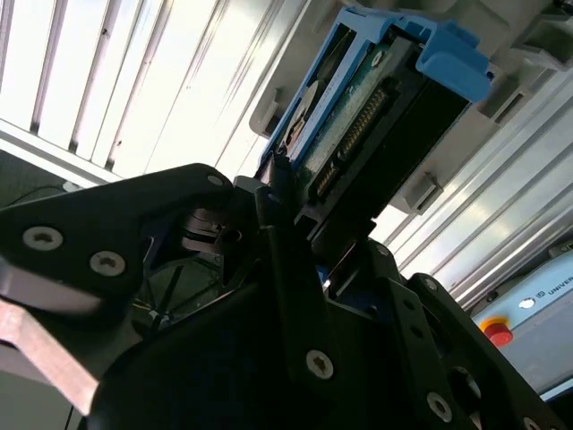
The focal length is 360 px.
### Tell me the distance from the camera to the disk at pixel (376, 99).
4.0 inches.

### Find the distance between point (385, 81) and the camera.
3.9 inches.

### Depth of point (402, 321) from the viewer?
3.4 inches.

